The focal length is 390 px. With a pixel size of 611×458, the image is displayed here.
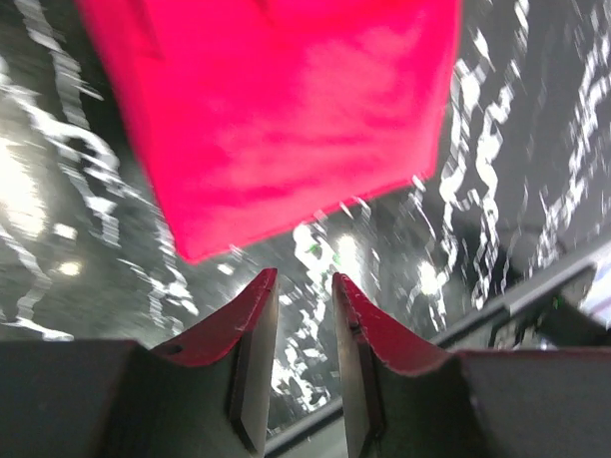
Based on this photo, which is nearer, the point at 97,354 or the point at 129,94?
the point at 97,354

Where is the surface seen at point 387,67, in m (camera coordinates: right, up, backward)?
(0.045, 0.088, -0.209)

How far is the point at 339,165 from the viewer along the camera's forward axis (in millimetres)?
225

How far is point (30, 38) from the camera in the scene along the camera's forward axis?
15.1 centimetres

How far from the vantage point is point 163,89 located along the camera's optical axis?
6.71 inches

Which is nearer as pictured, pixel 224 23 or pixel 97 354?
pixel 97 354

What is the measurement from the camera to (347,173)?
0.23 m

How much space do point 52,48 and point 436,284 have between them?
1.110 feet

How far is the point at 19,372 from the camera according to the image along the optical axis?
32 mm

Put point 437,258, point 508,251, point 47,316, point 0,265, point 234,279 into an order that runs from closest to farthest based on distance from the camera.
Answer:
1. point 0,265
2. point 47,316
3. point 234,279
4. point 437,258
5. point 508,251

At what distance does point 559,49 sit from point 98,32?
0.32 metres

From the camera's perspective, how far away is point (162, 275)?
226 millimetres

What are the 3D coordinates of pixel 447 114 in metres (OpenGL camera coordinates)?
(0.102, 0.082, -0.275)

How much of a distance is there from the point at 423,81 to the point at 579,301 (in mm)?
511

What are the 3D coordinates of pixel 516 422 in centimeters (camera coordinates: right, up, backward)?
(1.6, -1.5, -2.9)

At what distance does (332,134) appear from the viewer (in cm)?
21.4

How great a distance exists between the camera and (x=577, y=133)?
368mm

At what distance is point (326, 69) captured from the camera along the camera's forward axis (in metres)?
0.19

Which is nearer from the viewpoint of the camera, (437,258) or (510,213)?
(437,258)

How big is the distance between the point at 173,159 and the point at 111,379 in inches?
6.53

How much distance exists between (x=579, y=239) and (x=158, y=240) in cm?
50.8

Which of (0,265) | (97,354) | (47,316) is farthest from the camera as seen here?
(47,316)

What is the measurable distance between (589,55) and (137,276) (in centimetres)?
39.1
